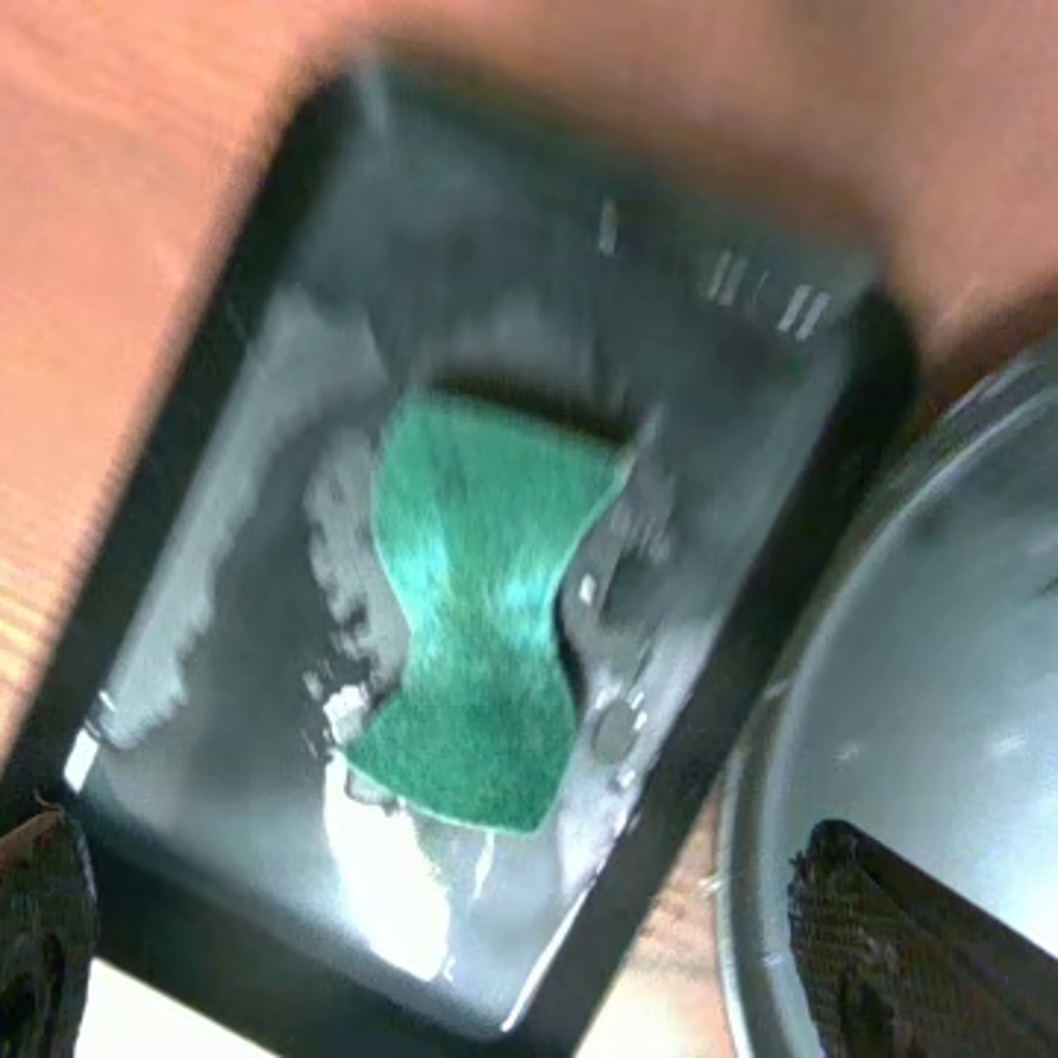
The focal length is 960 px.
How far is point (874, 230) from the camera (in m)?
0.282
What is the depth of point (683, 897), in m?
0.300
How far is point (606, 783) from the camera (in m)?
0.297
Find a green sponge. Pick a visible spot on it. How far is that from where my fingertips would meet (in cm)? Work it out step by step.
Where the fingertips would meet: pixel (433, 867), depth ≈ 9.5 cm
Green sponge: pixel (498, 486), depth ≈ 26.6 cm
Ahead = object depth - fingertip depth = 26.6 - 9.5 = 17.1 cm
Right of the fingertips ≈ 1.6 cm
Down from the fingertips ≈ -4.6 cm
Total distance = √(ahead² + right² + down²) = √(17.1² + 1.6² + (-4.6)²) = 17.8 cm
